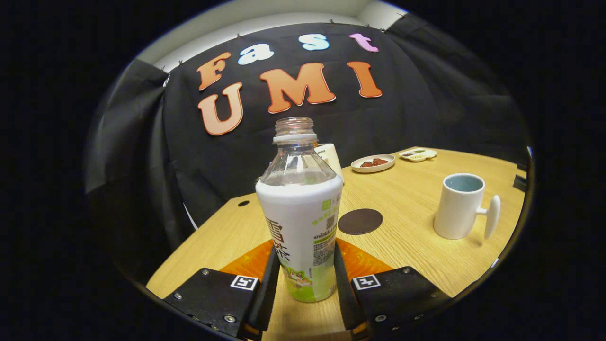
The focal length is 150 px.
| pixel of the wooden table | (x=407, y=237) |
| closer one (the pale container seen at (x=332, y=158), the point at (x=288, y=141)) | point at (x=288, y=141) |
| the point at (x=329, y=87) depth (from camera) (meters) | 0.65 |
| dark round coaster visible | True. |
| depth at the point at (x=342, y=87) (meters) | 0.66 |
